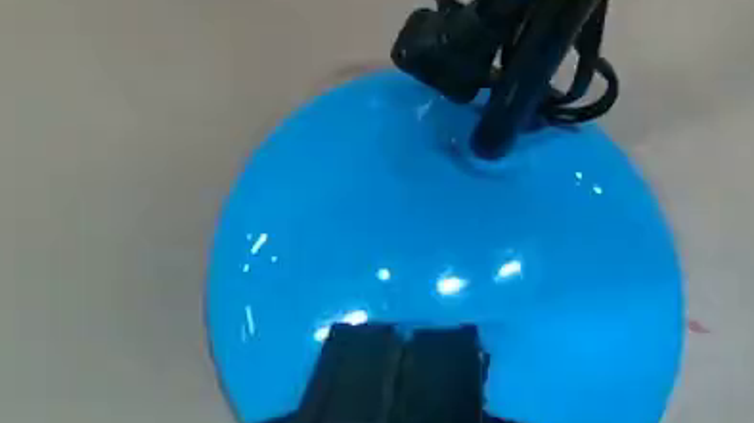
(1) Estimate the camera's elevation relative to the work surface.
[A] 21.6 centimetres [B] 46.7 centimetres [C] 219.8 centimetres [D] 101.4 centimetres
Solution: A
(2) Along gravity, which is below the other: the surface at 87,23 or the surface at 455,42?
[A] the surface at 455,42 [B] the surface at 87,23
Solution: B
